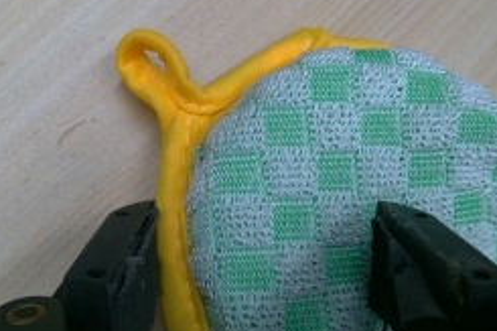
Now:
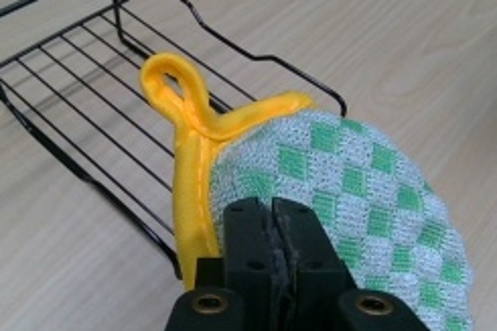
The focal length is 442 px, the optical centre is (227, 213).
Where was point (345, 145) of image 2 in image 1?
moved
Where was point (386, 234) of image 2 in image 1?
moved
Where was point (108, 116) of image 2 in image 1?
out of view
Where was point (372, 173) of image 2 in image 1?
moved
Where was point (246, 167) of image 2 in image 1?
moved
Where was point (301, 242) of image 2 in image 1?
on the gripper
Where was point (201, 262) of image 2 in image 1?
on the gripper
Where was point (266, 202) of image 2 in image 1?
moved
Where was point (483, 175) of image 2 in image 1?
out of view
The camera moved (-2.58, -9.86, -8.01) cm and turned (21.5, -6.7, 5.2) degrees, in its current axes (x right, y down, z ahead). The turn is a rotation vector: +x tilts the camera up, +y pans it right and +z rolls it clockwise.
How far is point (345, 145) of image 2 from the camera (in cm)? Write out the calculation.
Same point in image 1: it moved, so can't triangulate
Depth ≈ 13.7 cm
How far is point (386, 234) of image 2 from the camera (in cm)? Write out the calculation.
Same point in image 1: it moved, so can't triangulate
Depth ≈ 13.6 cm
